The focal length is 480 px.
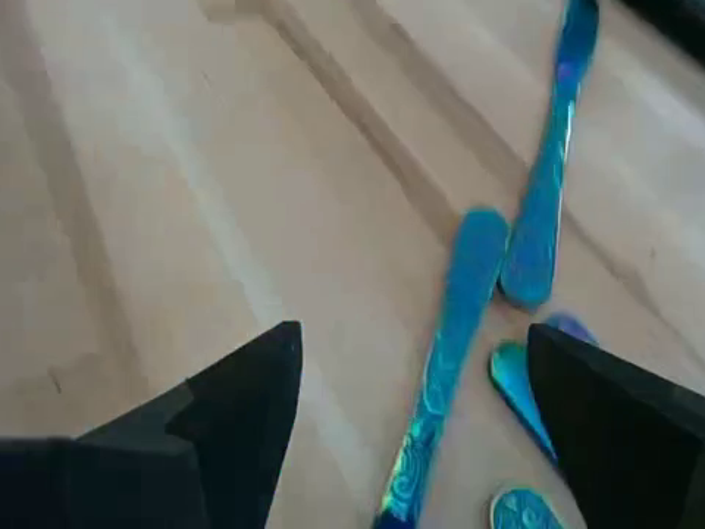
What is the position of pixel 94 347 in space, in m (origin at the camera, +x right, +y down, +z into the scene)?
(-0.078, 0.025, 0.148)

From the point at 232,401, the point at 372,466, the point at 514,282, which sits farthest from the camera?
the point at 514,282

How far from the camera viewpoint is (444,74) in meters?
0.227

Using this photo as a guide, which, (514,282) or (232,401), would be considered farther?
(514,282)

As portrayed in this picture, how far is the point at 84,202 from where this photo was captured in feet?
0.572

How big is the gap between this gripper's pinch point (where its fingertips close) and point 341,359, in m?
0.049

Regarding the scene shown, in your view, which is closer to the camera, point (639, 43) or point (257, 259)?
point (257, 259)

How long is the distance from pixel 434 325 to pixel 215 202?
0.092 meters

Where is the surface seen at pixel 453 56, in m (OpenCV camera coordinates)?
(0.050, -0.104, 0.234)

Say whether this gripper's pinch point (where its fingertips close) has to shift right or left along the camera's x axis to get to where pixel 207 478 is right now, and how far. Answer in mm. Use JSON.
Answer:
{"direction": "left", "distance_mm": 34}

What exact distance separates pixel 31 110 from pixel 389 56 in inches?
6.12

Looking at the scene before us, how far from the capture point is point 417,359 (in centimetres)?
15.4

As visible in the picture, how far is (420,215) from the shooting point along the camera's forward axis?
0.183m

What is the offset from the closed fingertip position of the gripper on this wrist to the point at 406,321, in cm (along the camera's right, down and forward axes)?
(0.3, 0.1, 5.2)

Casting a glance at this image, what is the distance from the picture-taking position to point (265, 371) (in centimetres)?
8.0

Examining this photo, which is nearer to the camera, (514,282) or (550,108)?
(514,282)

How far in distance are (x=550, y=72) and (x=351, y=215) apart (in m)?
0.139

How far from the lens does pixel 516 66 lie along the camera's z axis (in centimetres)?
23.5

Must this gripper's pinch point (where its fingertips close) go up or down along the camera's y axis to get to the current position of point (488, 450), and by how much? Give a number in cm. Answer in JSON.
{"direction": "down", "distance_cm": 3.7}

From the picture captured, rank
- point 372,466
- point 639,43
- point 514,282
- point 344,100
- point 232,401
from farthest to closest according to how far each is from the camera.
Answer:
point 639,43, point 344,100, point 514,282, point 372,466, point 232,401

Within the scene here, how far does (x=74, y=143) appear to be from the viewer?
18.7 cm

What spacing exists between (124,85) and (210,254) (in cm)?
9.4

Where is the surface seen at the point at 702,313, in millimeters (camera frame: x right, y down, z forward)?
(132, 19, 172)

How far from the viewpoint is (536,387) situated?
99 millimetres

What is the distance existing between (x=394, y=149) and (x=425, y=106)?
3.2cm

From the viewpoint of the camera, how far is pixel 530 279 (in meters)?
0.169

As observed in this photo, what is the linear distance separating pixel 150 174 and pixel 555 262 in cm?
15.7
